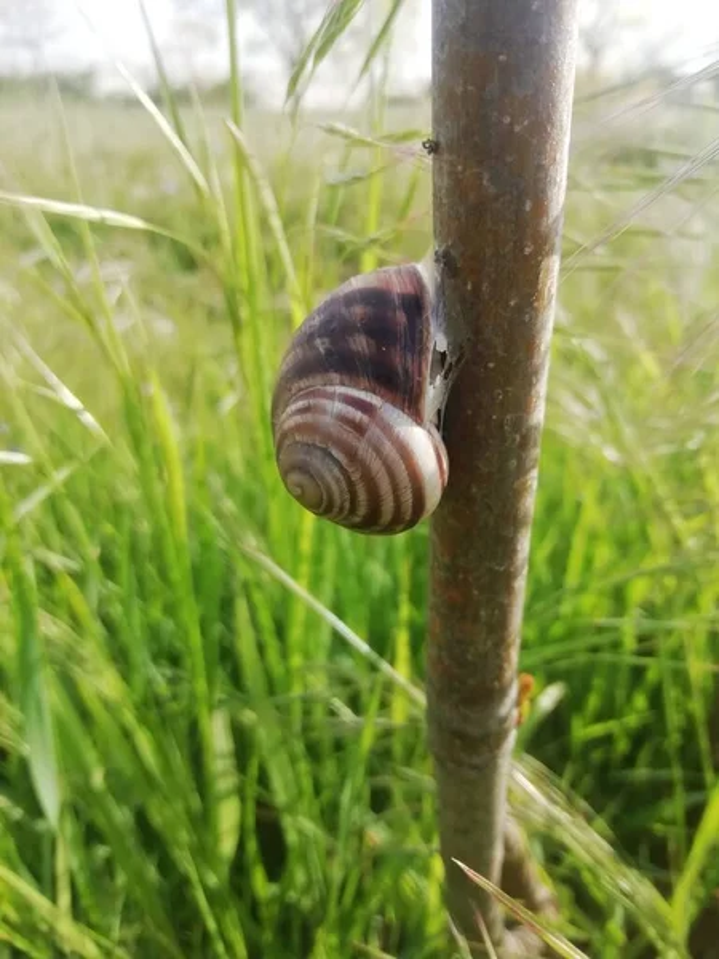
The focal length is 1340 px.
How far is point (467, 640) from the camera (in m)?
0.159
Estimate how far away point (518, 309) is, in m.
0.138
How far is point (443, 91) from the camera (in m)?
0.133
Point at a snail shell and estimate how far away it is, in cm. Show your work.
Location: (365, 405)
Edges: (355, 529), (377, 270)
Apparent size = sqrt((377 - 355)**2 + (529 - 270)**2) = 260 px
True size ~ 3.2 cm
Depth = focal length * true size / apparent size = 1340 * 3.2 / 260 = 16.5 cm
